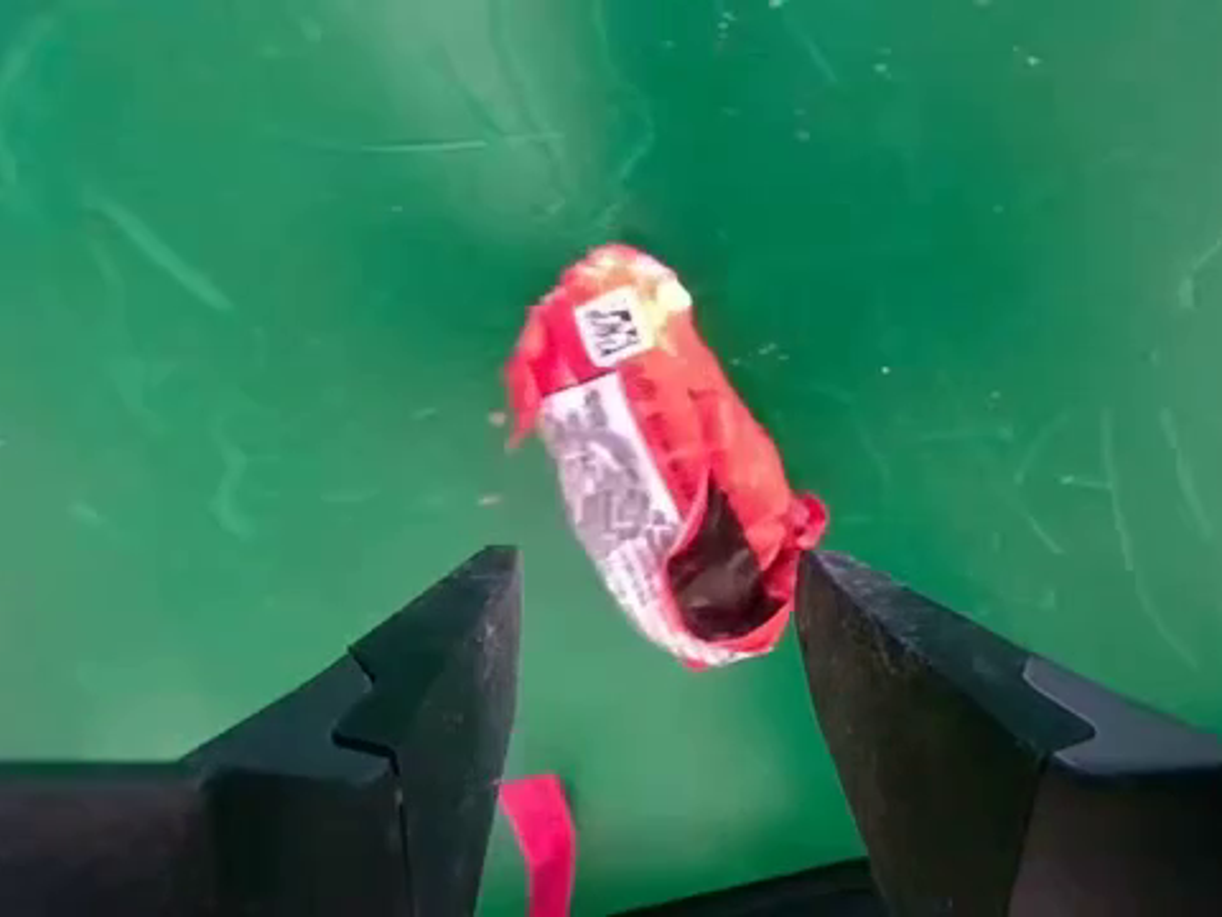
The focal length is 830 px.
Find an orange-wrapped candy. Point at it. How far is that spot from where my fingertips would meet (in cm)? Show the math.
Where the fingertips would meet: at (684, 597), depth ≈ 10.9 cm
Orange-wrapped candy: at (693, 523), depth ≈ 11.7 cm
Ahead = object depth − fingertip depth = 11.7 − 10.9 = 0.8 cm
Right of the fingertips ≈ 0.2 cm
Down from the fingertips ≈ -0.9 cm
Total distance = √(ahead² + right² + down²) = √(0.8² + 0.2² + (-0.9)²) = 1.2 cm
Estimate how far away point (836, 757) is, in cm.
9.4
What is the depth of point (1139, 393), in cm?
12.5
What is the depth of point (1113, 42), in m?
0.10
